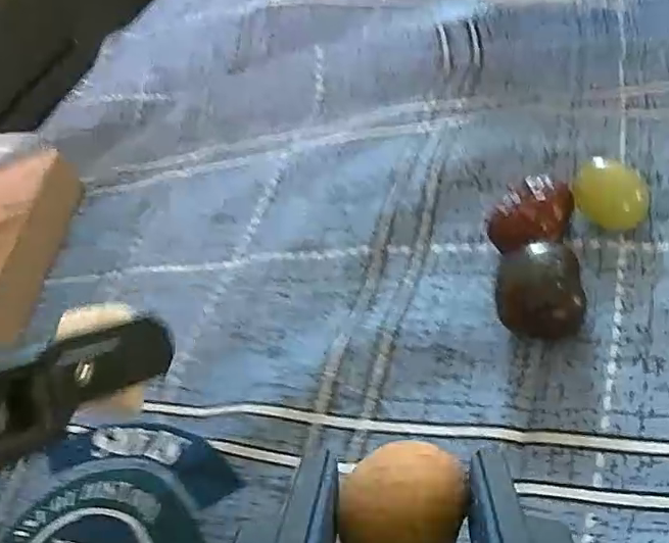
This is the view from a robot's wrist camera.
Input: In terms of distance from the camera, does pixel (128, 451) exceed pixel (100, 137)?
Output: nope
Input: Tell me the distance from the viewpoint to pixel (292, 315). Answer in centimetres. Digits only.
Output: 22.5
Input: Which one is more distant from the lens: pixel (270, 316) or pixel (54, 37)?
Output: pixel (54, 37)
